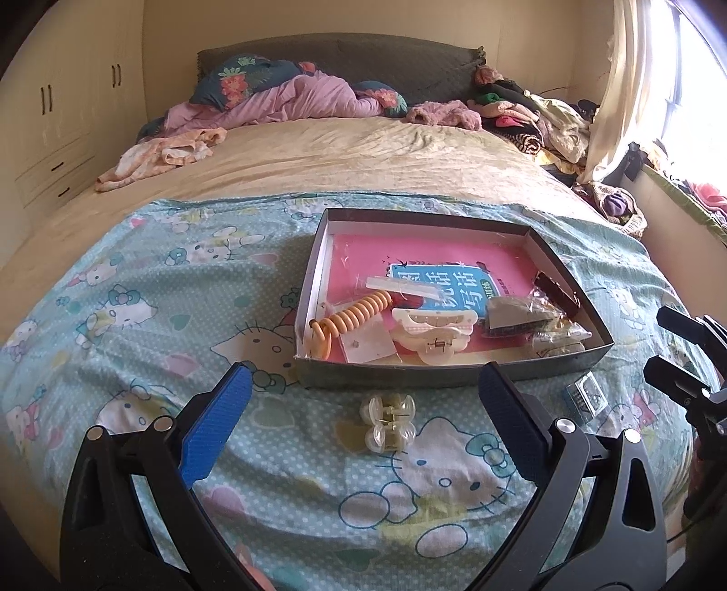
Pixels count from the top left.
Which has more distance from the camera: pixel x=543, y=139 or the Hello Kitty sheet at x=136, y=318?
pixel x=543, y=139
Work out how far pixel x=534, y=413 is from the camera's viewpoint. Measure in inches. No need to be exact. Digits only.
3
Need depth of pixel x=332, y=291 from the camera. Measure in inches. No need to be exact. Digits only.
11
Work out how far pixel x=205, y=369 is from the camera's viewpoint. Measure in inches. No need to be exact. Digits only.
8
Who is nearer to the camera, pixel x=425, y=252 or pixel x=208, y=367?
pixel x=208, y=367
Pixel x=186, y=429 and the Hello Kitty sheet at x=136, y=318: distance in inches? No need to be exact. Digits only.
10
